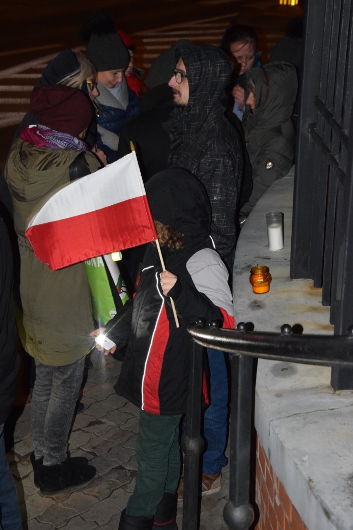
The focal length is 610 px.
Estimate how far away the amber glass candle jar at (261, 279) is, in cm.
306.8
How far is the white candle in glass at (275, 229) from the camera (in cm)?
355.7
